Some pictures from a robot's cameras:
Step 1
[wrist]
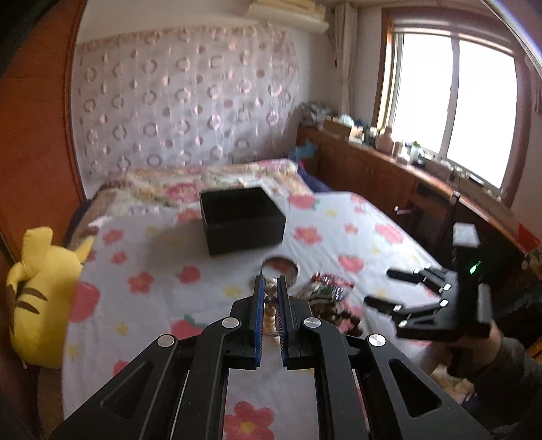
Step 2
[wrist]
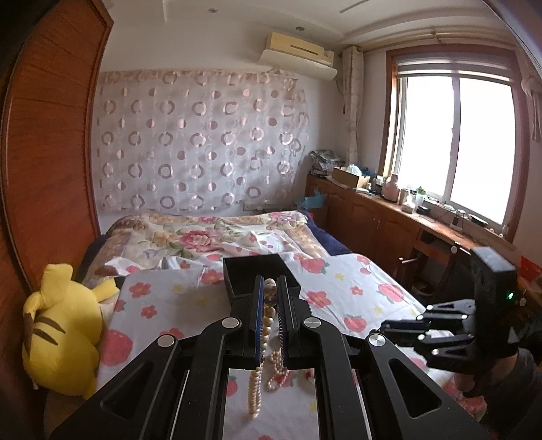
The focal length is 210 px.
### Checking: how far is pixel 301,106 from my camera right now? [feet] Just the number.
6.7

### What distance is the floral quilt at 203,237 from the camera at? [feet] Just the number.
4.0

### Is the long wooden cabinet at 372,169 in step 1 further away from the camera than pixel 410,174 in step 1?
Yes.

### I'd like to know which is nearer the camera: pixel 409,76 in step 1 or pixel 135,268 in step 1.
pixel 135,268 in step 1

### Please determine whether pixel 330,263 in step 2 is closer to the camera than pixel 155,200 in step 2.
Yes.

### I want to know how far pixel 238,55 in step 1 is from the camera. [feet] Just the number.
4.8

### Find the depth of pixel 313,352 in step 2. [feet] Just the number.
0.2

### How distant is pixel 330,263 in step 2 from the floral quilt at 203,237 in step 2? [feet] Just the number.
2.8

